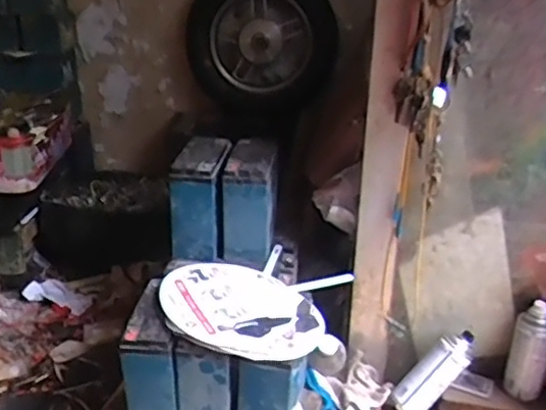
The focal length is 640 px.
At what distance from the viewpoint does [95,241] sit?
165.2 cm

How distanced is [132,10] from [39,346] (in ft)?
3.092

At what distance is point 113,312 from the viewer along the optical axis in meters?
1.456

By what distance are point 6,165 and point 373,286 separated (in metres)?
0.811

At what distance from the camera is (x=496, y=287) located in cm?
113.3

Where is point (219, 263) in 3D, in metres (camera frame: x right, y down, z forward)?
(-0.094, 0.103, 1.114)

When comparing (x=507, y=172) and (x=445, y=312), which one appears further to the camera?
(x=445, y=312)

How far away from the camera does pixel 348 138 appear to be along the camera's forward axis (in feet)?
3.523

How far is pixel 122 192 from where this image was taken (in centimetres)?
164.3

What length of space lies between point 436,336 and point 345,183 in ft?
1.070

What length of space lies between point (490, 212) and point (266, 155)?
1.272 ft

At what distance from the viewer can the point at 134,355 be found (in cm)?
92.6

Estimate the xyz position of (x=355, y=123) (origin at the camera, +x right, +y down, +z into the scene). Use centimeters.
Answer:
(13.6, -13.4, 106.2)

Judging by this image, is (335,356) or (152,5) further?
(152,5)

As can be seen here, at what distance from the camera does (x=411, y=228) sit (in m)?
1.064

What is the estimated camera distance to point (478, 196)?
3.459ft

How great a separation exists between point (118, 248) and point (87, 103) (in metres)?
0.503

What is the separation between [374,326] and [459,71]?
46.6 centimetres

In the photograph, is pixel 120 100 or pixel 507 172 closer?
pixel 507 172

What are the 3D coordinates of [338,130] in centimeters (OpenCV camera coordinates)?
(11.5, -13.2, 112.4)

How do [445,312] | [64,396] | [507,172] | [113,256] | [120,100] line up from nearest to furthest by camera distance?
[507,172]
[445,312]
[64,396]
[113,256]
[120,100]

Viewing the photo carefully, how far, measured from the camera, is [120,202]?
5.256 feet

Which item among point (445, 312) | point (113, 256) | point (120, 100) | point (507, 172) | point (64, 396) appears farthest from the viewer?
point (120, 100)
